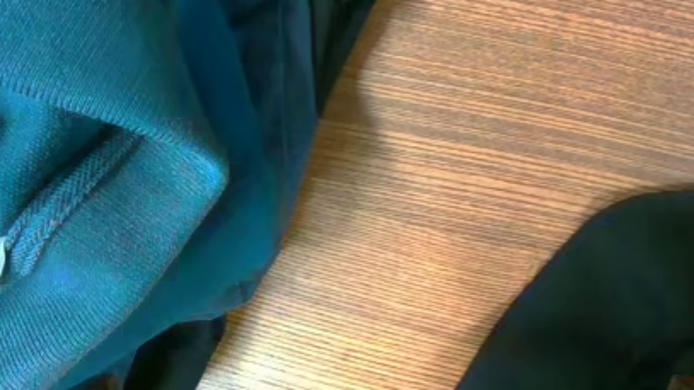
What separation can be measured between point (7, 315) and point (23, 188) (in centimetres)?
3.7

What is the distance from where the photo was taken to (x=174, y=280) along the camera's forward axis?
194 millimetres

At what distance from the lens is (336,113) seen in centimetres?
26.2

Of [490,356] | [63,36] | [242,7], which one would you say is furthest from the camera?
[490,356]

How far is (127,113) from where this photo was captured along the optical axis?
15.0cm

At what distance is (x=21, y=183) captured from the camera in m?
0.16

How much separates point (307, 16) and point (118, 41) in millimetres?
86

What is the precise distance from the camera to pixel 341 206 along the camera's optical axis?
10.51 inches

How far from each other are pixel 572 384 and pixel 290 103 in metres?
0.18

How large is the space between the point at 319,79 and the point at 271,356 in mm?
141

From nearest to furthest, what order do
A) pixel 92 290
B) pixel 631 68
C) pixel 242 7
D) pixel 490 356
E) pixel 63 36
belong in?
pixel 63 36 < pixel 92 290 < pixel 242 7 < pixel 631 68 < pixel 490 356

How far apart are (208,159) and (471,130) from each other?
133 millimetres

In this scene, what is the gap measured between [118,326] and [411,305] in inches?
5.28

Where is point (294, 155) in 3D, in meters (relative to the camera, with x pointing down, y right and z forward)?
(-0.016, -0.021, 0.230)

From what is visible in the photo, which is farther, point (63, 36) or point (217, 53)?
point (217, 53)

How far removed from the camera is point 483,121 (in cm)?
25.2

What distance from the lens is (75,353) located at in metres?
0.17

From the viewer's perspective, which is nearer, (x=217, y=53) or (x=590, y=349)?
(x=217, y=53)

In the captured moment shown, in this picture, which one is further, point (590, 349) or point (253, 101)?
point (590, 349)

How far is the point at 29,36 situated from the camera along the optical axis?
143 mm

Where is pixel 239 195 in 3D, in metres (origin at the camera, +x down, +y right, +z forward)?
(0.000, -0.036, 0.195)

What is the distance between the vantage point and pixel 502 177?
25.4 cm

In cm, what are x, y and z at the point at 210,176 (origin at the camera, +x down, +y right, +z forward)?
(-0.6, -4.0, 17.0)
